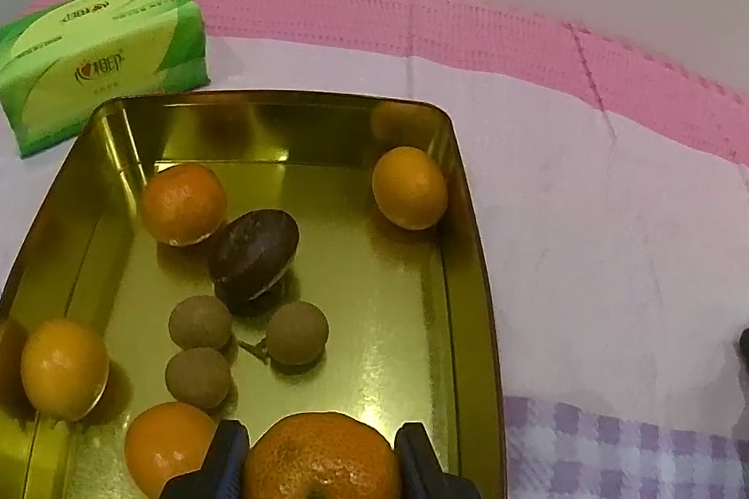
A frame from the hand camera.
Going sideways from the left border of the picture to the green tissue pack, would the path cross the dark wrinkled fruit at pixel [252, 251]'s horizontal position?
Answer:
No
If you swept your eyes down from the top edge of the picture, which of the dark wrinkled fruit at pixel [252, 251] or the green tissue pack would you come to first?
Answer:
The green tissue pack
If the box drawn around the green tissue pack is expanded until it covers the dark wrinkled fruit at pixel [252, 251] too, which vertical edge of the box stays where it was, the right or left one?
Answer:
Left
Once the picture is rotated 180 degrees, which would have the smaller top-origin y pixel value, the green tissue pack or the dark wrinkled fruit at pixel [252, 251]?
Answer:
The dark wrinkled fruit
